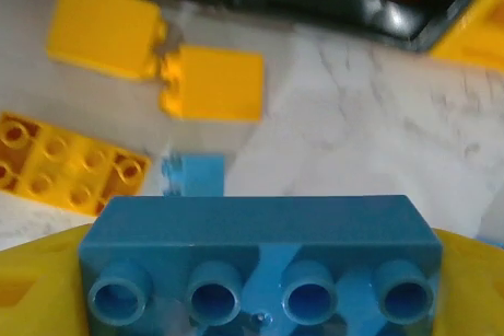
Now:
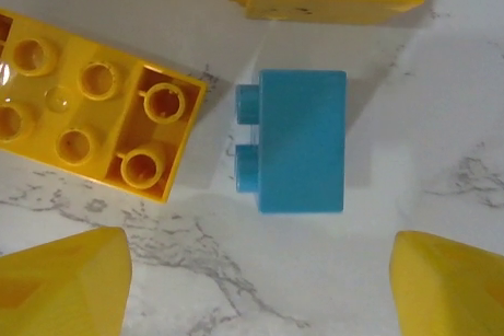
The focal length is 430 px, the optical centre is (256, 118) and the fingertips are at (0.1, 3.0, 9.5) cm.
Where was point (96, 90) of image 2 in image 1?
[91, 165]
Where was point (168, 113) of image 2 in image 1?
[130, 176]
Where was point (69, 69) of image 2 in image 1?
[74, 154]
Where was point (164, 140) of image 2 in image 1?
[126, 191]
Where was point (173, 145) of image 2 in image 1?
[131, 193]
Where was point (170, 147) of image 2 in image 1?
[129, 194]
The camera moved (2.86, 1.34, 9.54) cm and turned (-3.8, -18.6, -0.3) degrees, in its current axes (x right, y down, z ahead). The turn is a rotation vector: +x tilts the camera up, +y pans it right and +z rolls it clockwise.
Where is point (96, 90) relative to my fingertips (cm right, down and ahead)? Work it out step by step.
In image 1: (91, 165)
Lens distortion: small
Without the rotation = (91, 165) rotated by (3.8, 18.6, 0.3) degrees = (238, 133)
Parallax in x = 238 - 96 = 142 px
Pixels from centre = 238 - 256 = -18 px
Depth = (focal length × move right - pixels from centre × move ahead) / parallax = (430 × 2.86 - (-18) × 9.54) / 142 = (1229.8 - (-171.72)) / 142 = 1401.52 / 142 = 9.9 cm
Right of the camera = (x - centre x) × depth / focal length = (96 - 256) × 9.9 / 430 = -3.7 cm
Down from the camera = (y - centre y) × depth / focal length = (90 - 118) × 9.9 / 430 = -0.6 cm
From the fingertips = (right, down, depth) - fingertips = (-3.7, -0.6, 9.9) - (0.1, 3.0, 9.5) = (-3.8, -3.6, 0.4) cm
Would the fingertips close on that exact spot? no
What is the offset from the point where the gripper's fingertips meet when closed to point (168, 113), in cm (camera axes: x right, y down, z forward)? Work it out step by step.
In image 1: (130, 176)
Lens distortion: small
Without the rotation = (130, 176) rotated by (3.8, 18.6, 0.3) degrees = (273, 145)
Parallax in x = 273 - 168 = 105 px
Pixels from centre = 273 - 256 = 17 px
Depth = (focal length × move right - pixels from centre × move ahead) / parallax = (430 × 2.86 - 17 × 9.54) / 105 = (1229.8 - 162.18) / 105 = 1067.62 / 105 = 10.2 cm
Right of the camera = (x - centre x) × depth / focal length = (168 - 256) × 10.2 / 430 = -2.1 cm
Down from the camera = (y - centre y) × depth / focal length = (113 - 118) × 10.2 / 430 = -0.1 cm
From the fingertips = (right, down, depth) - fingertips = (-2.1, -0.1, 10.2) - (0.1, 3.0, 9.5) = (-2.2, -3.1, 0.7) cm
Would the fingertips close on that exact spot? no
